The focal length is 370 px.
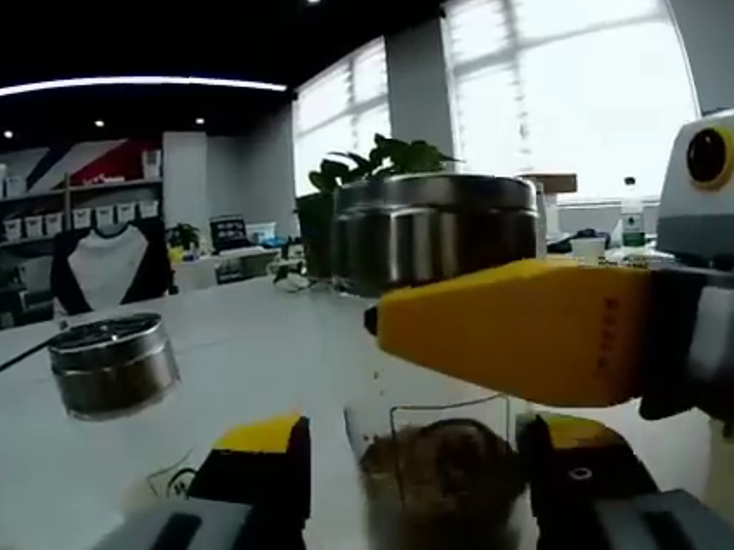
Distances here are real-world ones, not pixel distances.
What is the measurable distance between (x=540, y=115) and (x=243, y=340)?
2.22m

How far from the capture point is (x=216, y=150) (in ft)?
15.66

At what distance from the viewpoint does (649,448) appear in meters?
0.15

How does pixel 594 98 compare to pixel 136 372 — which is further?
pixel 594 98

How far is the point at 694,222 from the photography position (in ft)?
0.32

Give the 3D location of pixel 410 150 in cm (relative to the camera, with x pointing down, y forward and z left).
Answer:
(-29.2, 81.4, -9.7)

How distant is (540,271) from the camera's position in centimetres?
5.0

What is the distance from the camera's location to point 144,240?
1014 millimetres

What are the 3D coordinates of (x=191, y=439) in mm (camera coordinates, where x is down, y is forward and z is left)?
(131, 248, 145)

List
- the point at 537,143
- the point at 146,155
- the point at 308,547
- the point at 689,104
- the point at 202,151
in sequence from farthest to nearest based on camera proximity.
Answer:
the point at 202,151, the point at 146,155, the point at 537,143, the point at 689,104, the point at 308,547

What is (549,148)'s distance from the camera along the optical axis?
1.97 meters

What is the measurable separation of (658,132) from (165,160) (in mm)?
5274

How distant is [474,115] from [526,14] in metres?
0.85

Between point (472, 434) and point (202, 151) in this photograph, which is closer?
point (472, 434)

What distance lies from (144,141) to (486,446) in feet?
17.83

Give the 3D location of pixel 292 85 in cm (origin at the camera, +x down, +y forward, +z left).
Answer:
(-222.8, 390.6, 96.4)

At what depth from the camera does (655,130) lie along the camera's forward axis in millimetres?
1429

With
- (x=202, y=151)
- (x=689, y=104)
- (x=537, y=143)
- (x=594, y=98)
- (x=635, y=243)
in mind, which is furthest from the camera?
(x=202, y=151)

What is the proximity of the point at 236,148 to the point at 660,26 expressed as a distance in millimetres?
5258

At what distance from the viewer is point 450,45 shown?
92.07 inches

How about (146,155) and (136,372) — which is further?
(146,155)

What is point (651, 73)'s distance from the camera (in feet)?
4.39

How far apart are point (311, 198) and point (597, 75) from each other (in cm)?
186.8
